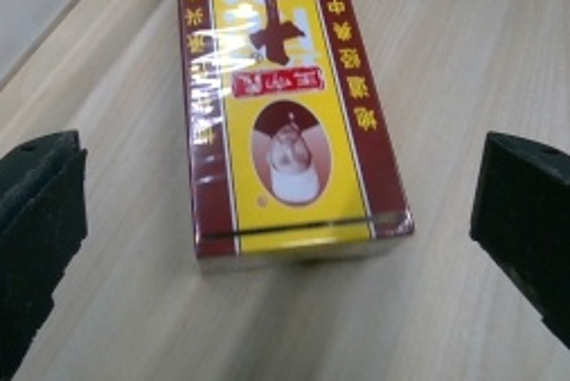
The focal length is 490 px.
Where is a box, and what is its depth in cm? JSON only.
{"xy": [298, 192], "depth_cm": 13.4}
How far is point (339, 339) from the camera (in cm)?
14.0
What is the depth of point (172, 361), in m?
0.138
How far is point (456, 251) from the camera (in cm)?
15.1
